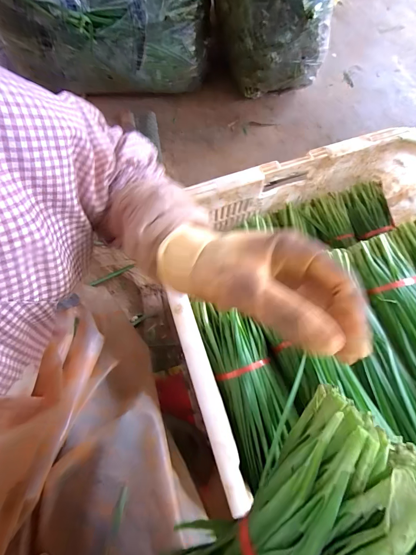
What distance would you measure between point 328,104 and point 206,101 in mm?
395

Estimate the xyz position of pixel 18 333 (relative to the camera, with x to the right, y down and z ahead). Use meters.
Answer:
(-0.138, 0.038, 0.221)

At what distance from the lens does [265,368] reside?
38.6 centimetres

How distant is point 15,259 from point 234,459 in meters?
0.286

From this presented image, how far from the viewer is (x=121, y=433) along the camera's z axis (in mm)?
321

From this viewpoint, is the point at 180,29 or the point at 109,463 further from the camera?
the point at 180,29

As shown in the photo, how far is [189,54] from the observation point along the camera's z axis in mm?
714

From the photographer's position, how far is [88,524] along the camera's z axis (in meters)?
0.282

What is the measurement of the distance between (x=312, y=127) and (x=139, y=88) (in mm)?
546

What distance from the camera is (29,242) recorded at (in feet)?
0.601

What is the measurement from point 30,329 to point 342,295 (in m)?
0.229

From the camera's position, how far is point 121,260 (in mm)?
723

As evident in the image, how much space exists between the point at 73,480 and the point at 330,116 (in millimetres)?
1027

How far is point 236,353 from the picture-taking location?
15.00 inches

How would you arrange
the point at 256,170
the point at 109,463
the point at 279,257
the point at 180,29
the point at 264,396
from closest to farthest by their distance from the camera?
the point at 279,257, the point at 109,463, the point at 264,396, the point at 256,170, the point at 180,29

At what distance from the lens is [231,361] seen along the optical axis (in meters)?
0.384

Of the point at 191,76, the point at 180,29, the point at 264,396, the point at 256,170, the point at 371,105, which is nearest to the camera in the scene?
the point at 264,396

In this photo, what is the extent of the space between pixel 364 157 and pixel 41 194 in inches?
18.99

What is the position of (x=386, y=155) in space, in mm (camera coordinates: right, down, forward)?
(307, -213, 471)

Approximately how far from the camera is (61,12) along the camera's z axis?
0.522 meters

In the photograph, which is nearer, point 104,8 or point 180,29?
point 104,8

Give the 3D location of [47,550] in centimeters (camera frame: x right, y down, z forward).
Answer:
(-13.6, 22.5, 28.7)

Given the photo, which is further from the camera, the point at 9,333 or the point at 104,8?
the point at 104,8
